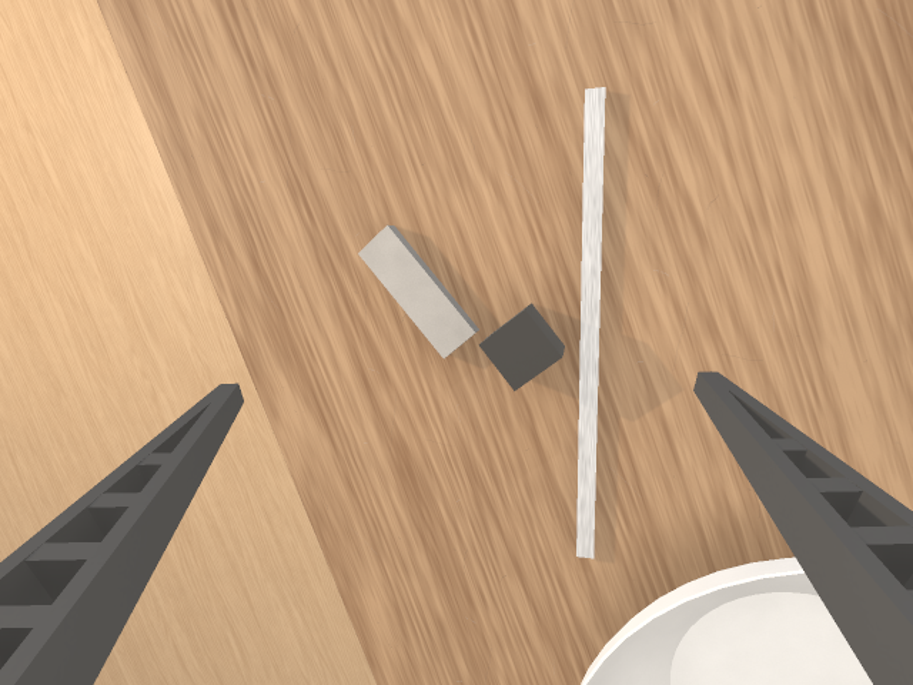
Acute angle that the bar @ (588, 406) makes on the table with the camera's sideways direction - 88 deg
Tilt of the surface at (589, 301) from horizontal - 0 deg
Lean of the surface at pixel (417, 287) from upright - 90 deg
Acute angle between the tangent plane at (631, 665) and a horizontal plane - 43 deg
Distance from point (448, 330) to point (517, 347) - 0.046 m
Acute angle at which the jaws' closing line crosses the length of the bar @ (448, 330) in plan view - 51 deg
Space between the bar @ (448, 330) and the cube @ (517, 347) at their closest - 0.007 m
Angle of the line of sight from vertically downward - 18 deg
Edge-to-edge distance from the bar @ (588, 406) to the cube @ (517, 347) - 0.008 m
